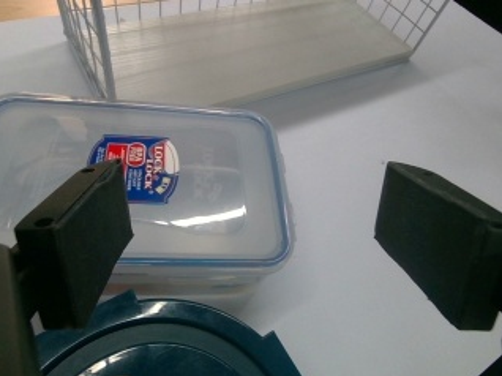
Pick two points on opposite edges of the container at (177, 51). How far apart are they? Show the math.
Physical size: about 41.2 cm
Opposite edges: (74, 52), (412, 52)
Size in pixels = 412 - 74 = 338 px
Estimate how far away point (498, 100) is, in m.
0.440
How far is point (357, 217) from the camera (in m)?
0.301
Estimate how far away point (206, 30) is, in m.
0.398
